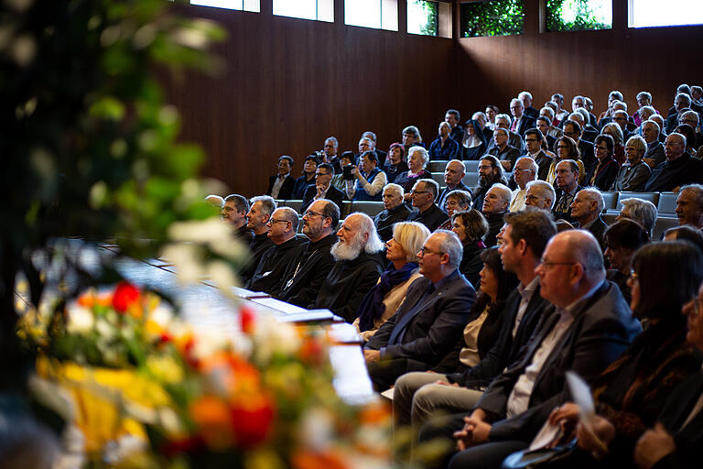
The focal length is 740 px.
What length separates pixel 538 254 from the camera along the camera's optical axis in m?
3.18

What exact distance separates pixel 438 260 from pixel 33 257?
9.83 ft

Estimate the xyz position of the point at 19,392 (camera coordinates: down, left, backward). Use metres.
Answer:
(0.17, 0.35, -0.78)

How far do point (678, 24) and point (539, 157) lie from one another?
7.04 metres

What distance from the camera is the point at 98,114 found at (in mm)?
812

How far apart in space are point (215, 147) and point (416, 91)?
4922 mm

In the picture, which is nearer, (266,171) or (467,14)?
(266,171)

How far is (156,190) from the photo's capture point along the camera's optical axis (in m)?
0.82

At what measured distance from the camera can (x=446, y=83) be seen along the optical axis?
52.7 feet

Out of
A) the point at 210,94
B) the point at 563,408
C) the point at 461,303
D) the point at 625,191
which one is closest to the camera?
the point at 563,408

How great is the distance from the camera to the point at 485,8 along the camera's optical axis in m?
15.6

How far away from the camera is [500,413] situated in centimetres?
285

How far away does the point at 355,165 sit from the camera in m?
10.5

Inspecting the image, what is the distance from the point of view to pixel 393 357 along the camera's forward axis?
12.2ft

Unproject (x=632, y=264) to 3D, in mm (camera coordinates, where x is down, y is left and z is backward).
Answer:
(95, -900, -2387)

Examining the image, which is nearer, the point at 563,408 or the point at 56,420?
the point at 56,420

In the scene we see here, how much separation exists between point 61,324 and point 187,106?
11.6 m

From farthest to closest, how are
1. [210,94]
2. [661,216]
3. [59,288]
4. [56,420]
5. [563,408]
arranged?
[210,94] → [661,216] → [563,408] → [59,288] → [56,420]

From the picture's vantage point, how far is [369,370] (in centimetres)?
376

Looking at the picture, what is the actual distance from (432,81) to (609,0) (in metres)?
3.79

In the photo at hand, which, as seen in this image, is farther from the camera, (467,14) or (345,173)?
(467,14)

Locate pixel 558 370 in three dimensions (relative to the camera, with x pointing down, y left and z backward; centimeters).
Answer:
(48, -73, -263)

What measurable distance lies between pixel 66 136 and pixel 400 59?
14.7 metres
